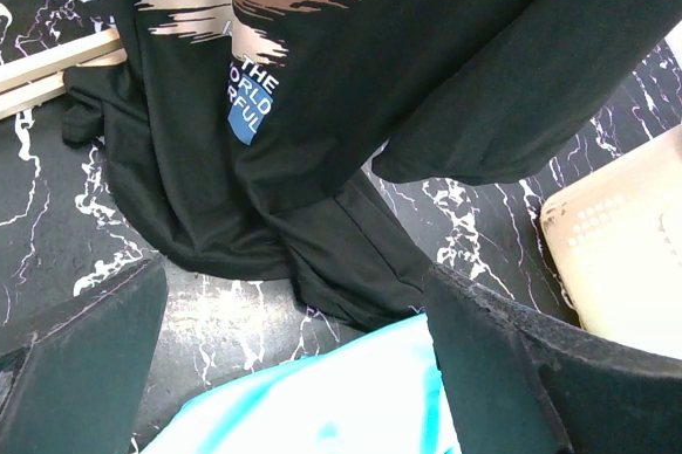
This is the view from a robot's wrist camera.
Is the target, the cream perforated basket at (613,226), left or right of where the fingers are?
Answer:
right
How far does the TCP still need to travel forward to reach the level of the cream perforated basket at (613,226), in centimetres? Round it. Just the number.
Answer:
17
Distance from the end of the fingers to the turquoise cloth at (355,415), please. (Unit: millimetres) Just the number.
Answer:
225
